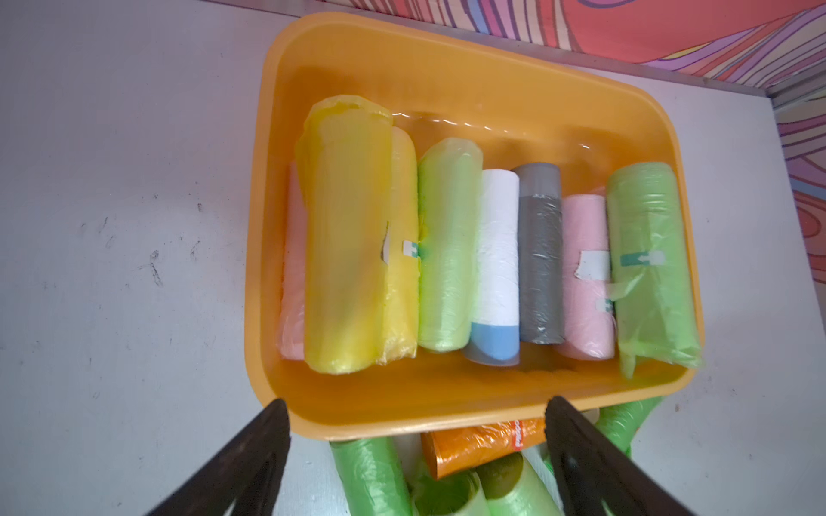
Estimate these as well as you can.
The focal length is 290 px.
Q: In terms of the image's left and right, which way does the white roll seen at x=491, y=348 go to reach the slim green roll seen at x=646, y=231?
Options: right | left
A: right
Q: Work out the camera-relative left/right, up/down and forward/back move that takes the shallow orange-yellow storage box seen at x=534, y=110 to the spot where the white roll seen at x=491, y=348 is.
Options: left: 5 cm / down: 19 cm / back: 5 cm | right: 5 cm / up: 19 cm / back: 5 cm | left: 5 cm / up: 19 cm / back: 5 cm | right: 5 cm / down: 19 cm / back: 5 cm
A: left: 5 cm / down: 19 cm / back: 5 cm
Q: Which way, up or down in the image, would the slim green roll seen at x=646, y=231 have to slide to end up at the shallow orange-yellow storage box seen at x=534, y=110?
Options: down | up
A: up
